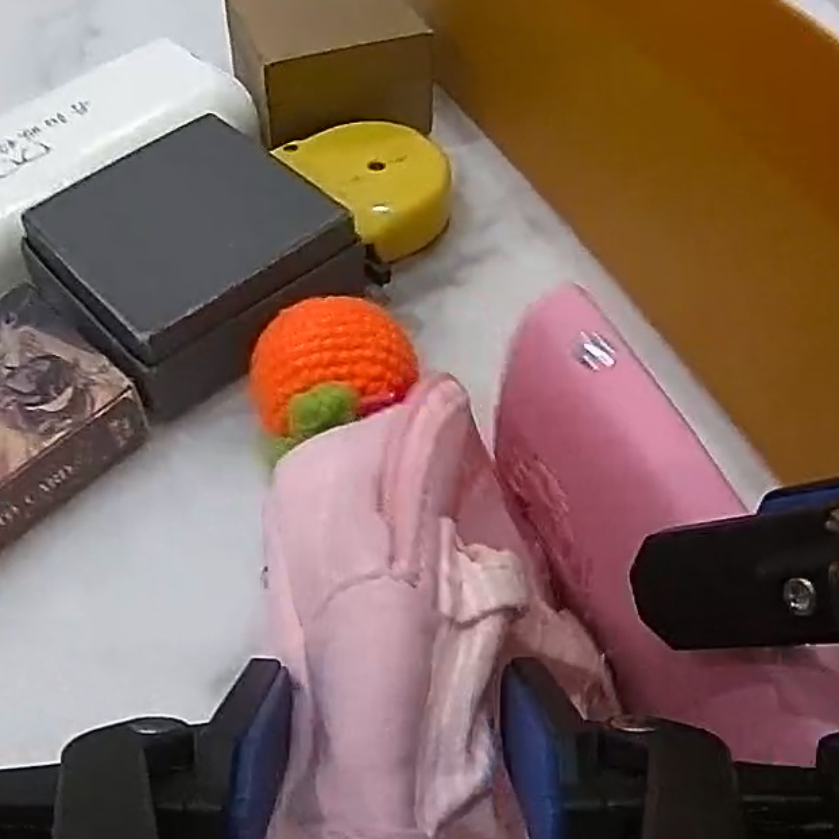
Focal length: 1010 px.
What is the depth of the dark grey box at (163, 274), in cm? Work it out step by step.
True size: about 7.6 cm
Edge pixels: (81, 331), (304, 178)
Size in the image = sqrt((304 - 81)^2 + (331 - 178)^2) = 270 px
Depth = focal length * true size / size in the image = 1010 * 7.6 / 270 = 28.4 cm
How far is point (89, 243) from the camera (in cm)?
26.3
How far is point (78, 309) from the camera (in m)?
0.26
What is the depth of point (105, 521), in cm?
24.7
